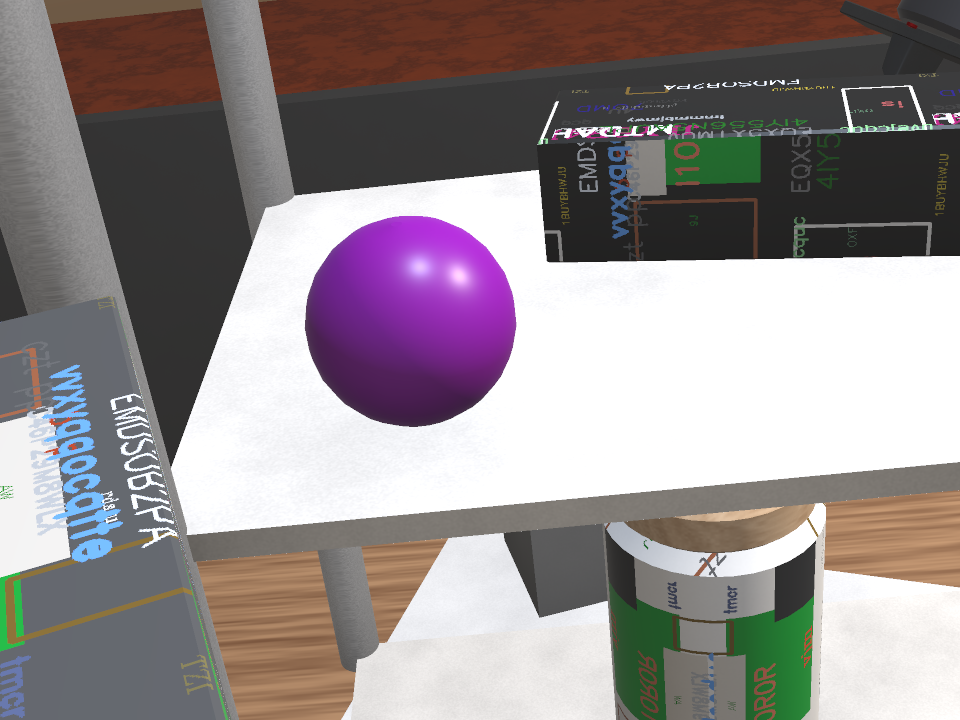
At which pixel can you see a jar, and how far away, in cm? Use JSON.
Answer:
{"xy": [717, 614], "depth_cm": 36.8}

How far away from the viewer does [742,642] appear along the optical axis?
0.37m

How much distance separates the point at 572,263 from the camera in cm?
34.9

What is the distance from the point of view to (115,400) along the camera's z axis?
0.17 m

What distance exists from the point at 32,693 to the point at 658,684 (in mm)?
297

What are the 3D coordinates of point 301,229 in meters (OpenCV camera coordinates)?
(-0.057, -0.041, 0.392)

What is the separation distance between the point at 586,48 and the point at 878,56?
299.3cm

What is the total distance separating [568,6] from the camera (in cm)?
408.3

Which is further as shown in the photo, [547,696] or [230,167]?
[230,167]

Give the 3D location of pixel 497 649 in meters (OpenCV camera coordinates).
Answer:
(0.007, 0.118, 0.505)

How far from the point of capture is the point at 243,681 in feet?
1.69

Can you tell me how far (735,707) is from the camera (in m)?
0.39

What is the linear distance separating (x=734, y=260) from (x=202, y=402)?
0.483 ft

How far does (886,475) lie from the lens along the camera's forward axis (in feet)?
0.82

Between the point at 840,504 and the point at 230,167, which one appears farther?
the point at 230,167

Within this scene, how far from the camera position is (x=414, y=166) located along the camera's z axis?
752 mm

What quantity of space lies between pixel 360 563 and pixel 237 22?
0.709 ft

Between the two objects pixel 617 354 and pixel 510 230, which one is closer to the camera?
pixel 617 354
